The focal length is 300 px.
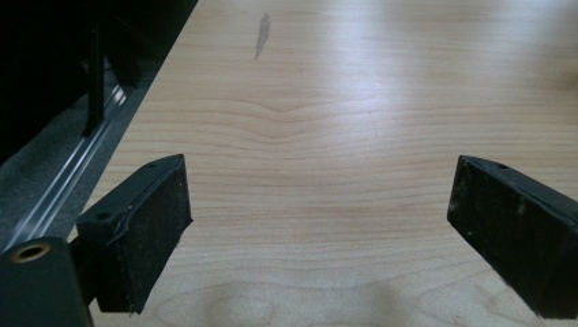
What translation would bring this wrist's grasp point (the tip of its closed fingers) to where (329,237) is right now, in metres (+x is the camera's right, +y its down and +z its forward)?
(0.010, 0.035, 0.035)

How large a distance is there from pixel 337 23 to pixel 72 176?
3.579 feet

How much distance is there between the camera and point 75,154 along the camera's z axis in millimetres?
1082

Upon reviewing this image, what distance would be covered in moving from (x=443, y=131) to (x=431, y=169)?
0.039m

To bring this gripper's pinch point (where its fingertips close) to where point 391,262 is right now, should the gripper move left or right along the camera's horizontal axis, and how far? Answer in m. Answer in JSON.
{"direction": "right", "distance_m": 0.038}

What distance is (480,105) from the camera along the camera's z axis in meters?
0.219

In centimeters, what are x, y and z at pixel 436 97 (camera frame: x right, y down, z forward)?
(11.3, -5.1, 22.6)

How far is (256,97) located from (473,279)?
0.174 meters

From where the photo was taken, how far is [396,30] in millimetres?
306

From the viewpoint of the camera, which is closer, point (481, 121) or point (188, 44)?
point (481, 121)

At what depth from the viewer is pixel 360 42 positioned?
11.26 inches

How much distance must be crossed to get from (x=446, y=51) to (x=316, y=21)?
0.134 meters

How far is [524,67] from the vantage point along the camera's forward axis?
0.844ft

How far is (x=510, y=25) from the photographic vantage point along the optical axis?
31.8 cm

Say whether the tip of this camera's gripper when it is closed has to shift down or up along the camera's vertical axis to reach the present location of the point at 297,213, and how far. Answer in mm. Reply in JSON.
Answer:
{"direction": "down", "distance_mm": 24}

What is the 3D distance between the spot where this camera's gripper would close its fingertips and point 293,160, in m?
0.070

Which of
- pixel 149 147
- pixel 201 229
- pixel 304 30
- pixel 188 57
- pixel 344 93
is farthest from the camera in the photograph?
pixel 304 30

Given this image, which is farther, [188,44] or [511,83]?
[188,44]

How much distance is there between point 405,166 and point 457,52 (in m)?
0.169

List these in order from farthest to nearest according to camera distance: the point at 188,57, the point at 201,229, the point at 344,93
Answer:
the point at 188,57 > the point at 344,93 > the point at 201,229

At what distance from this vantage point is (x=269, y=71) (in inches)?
9.79

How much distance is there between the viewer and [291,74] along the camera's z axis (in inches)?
9.68

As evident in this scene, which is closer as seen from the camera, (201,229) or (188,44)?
(201,229)

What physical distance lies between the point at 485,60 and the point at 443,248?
0.210 meters

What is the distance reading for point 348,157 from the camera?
183mm

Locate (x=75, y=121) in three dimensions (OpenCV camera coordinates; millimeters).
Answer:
(-857, -168, 1178)

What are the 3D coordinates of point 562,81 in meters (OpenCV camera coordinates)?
(0.226, -0.068, 0.243)
